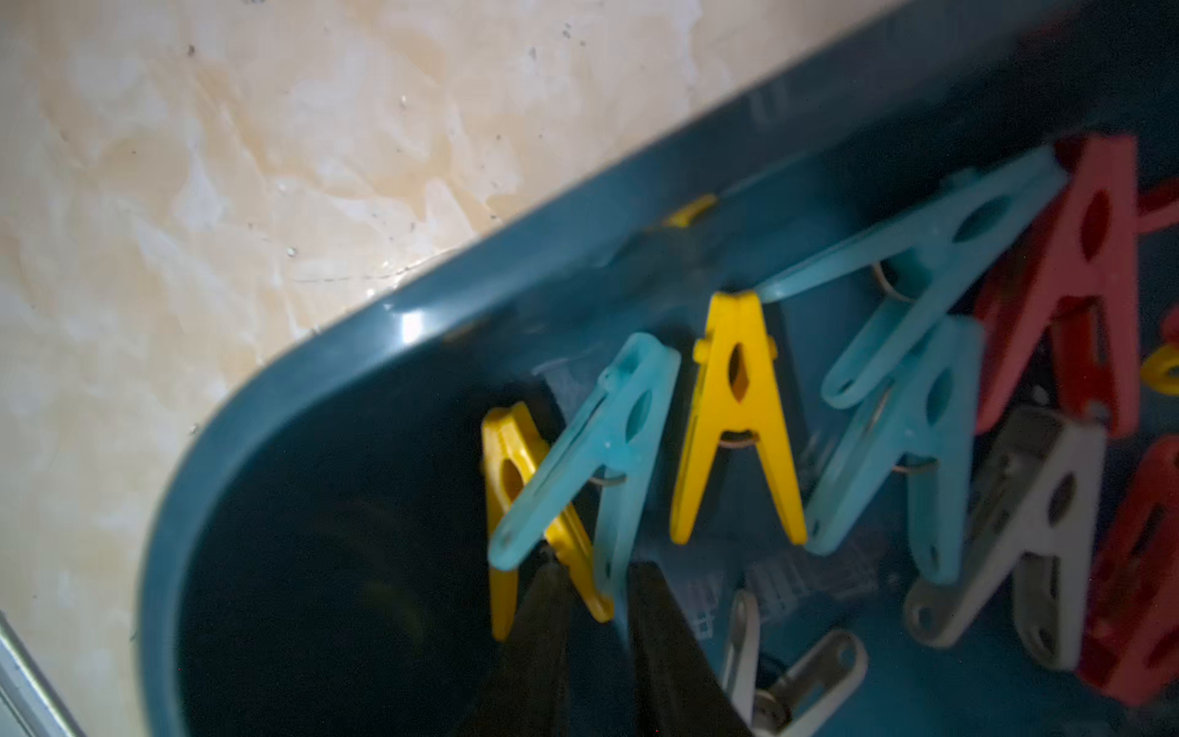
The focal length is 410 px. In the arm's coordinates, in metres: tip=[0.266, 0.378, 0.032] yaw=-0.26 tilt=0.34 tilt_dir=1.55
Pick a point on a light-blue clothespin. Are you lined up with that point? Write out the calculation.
Light-blue clothespin: at (939, 244)
Spot straight below the gripper: (612, 576)
Offset right in the picture ≈ 0.066 m
Offset up in the picture ≈ 0.075 m
Picture right, in the arm's axes = (cos(yaw), sin(yaw)) = (cos(-0.26), sin(-0.26)) = (0.966, -0.257)
Picture up, in the arm's axes = (-sin(yaw), cos(yaw)) = (0.257, 0.966)
Move = offset right × picture right + offset up × picture up = 0.066 × (0.966, -0.257) + 0.075 × (0.257, 0.966) = (0.083, 0.055) m
Goal = tip + move = (0.266, 0.378) + (0.083, 0.055) = (0.349, 0.433) m
Length of the move = √(0.083² + 0.055²) = 0.100 m
Lined up (within 0.02 m)? 0.100 ≥ 0.02, so no
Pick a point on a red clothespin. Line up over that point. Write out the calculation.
Red clothespin: at (1062, 285)
Spot straight below the gripper: (612, 576)
Offset right in the picture ≈ 0.088 m
Offset up in the picture ≈ 0.067 m
Picture right, in the arm's axes = (cos(yaw), sin(yaw)) = (cos(-0.26), sin(-0.26)) = (0.966, -0.257)
Picture up, in the arm's axes = (-sin(yaw), cos(yaw)) = (0.257, 0.966)
Move = offset right × picture right + offset up × picture up = 0.088 × (0.966, -0.257) + 0.067 × (0.257, 0.966) = (0.102, 0.042) m
Goal = tip + move = (0.266, 0.378) + (0.102, 0.042) = (0.368, 0.420) m
Length of the move = √(0.102² + 0.042²) = 0.110 m
Lined up to begin with (within 0.02 m)? 0.110 ≥ 0.02, so no
